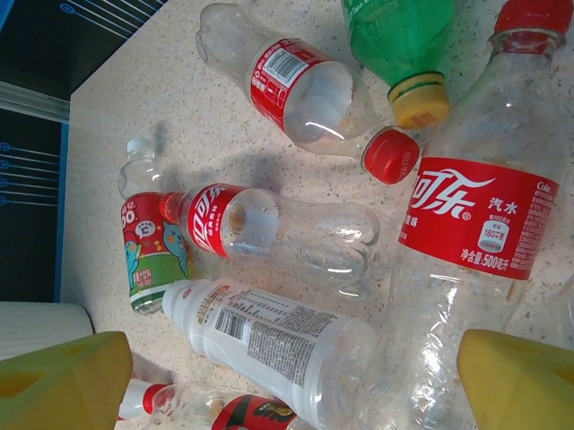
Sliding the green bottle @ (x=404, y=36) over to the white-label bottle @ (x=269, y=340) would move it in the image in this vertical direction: down.
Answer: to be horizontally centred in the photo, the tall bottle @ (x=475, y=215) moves left.
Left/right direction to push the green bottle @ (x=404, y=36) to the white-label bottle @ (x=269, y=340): left.
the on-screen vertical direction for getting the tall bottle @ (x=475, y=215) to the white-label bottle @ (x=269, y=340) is down
